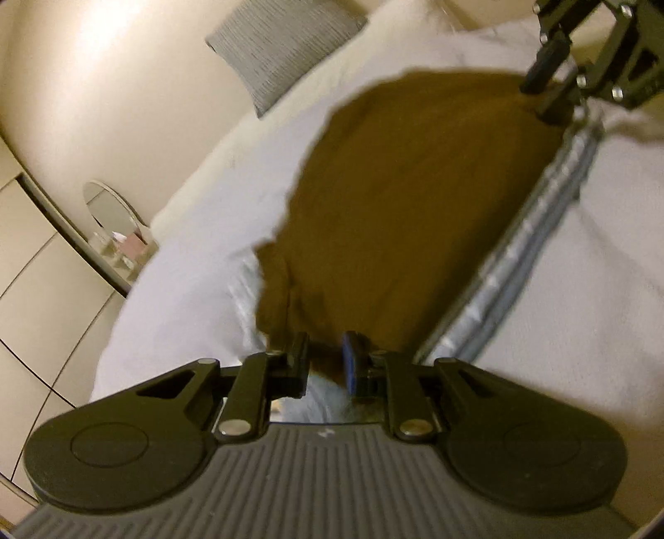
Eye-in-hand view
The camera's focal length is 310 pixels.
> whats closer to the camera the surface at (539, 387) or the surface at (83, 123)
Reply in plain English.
When the surface at (539, 387) and the surface at (83, 123) are compared by distance to the camera, the closer is the surface at (539, 387).
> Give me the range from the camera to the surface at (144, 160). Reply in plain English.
Along the camera's viewing axis, the surface at (144, 160) is 1281 millimeters out.
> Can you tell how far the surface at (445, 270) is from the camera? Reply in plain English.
The surface at (445, 270) sits 128 millimeters from the camera.
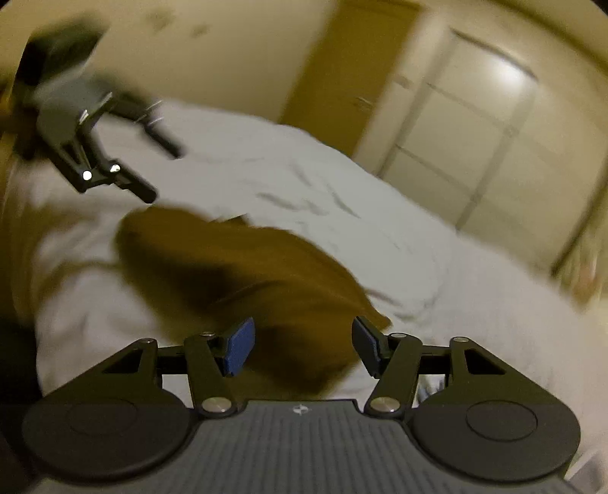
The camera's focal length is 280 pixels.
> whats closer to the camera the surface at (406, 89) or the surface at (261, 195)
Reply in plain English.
When the surface at (406, 89) and the surface at (261, 195) are compared by distance to the camera, the closer is the surface at (261, 195).
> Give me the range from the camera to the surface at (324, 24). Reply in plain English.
Along the camera's viewing axis, the surface at (324, 24) is 2192 millimeters out.
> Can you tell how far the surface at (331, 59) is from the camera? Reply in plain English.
The surface at (331, 59) sits 2294 millimeters from the camera.
